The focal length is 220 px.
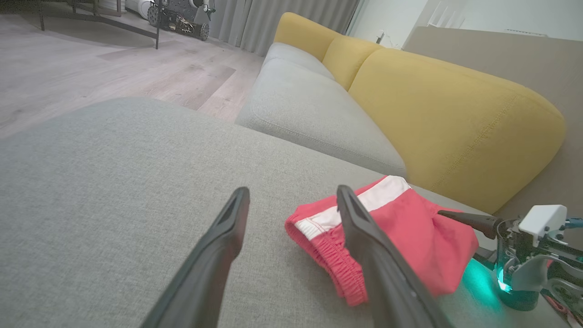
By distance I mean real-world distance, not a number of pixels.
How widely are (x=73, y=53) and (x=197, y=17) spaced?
190.6 cm

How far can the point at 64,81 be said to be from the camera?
3.202 ft

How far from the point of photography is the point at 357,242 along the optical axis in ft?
0.265

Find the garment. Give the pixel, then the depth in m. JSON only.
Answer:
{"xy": [409, 237], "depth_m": 0.256}

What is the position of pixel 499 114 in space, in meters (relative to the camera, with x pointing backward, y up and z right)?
(-0.559, 0.155, 0.544)

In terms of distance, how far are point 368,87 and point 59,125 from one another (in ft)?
4.335

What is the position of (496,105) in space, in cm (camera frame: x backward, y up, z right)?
(-56.6, 18.1, 54.4)

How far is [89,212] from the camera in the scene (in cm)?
18.8

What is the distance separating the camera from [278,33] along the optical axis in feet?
8.434

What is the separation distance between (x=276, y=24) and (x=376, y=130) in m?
3.091

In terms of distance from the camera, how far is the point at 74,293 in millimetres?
143

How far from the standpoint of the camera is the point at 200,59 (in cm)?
204.7

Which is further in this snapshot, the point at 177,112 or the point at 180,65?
the point at 180,65

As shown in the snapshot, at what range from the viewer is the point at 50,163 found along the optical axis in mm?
216

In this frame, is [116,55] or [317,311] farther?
[116,55]

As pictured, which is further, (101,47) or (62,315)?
(101,47)

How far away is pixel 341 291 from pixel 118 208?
0.689 ft

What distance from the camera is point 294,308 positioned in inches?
7.30
